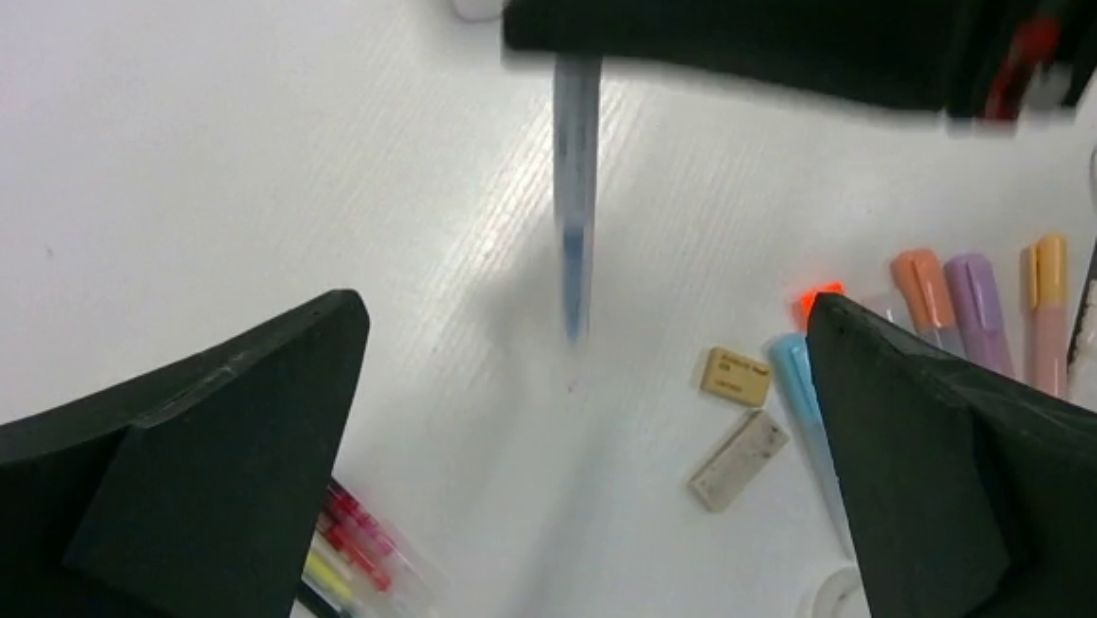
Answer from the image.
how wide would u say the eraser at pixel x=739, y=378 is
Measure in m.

0.023

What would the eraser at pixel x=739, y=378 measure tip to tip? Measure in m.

0.034

